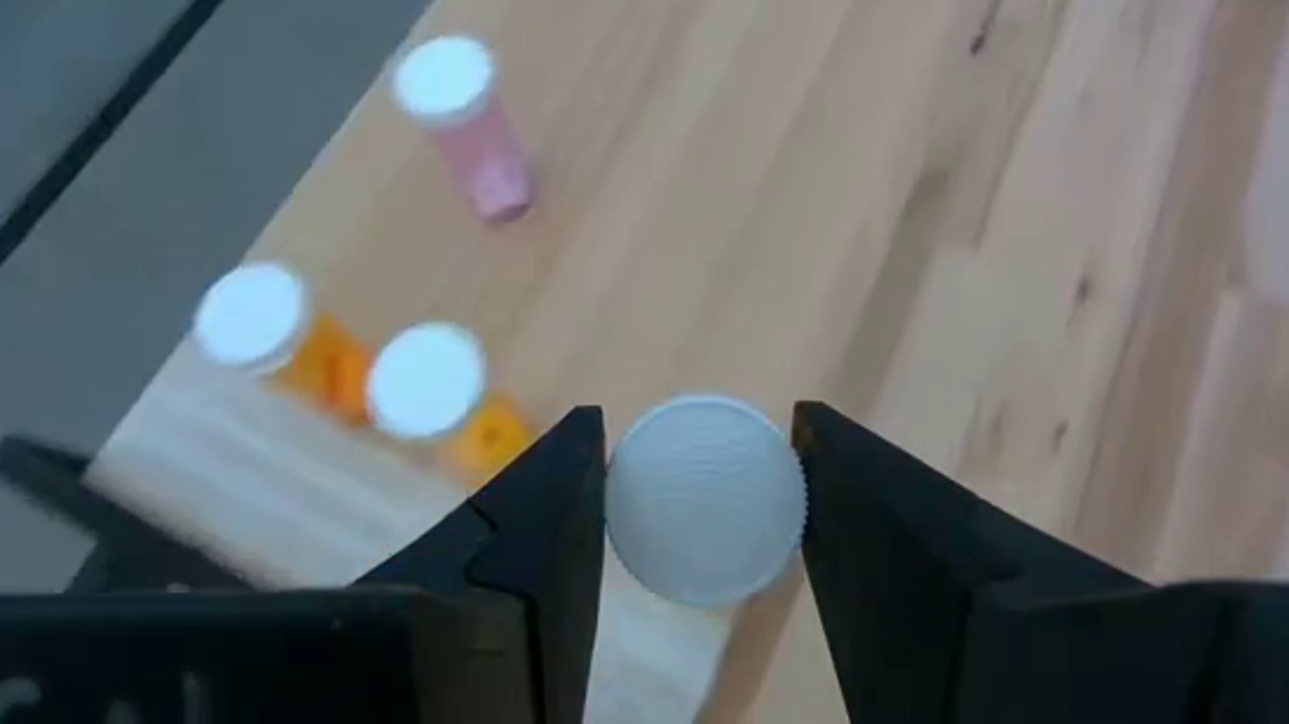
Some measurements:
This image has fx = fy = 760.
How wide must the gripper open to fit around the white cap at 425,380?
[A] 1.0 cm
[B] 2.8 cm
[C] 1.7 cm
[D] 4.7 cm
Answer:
B
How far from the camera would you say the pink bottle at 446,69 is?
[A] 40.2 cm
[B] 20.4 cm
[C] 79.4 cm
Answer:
B
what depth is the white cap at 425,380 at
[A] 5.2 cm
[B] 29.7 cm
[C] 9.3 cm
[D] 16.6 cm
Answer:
D
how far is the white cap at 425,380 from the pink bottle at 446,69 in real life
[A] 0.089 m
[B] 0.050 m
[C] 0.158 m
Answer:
A
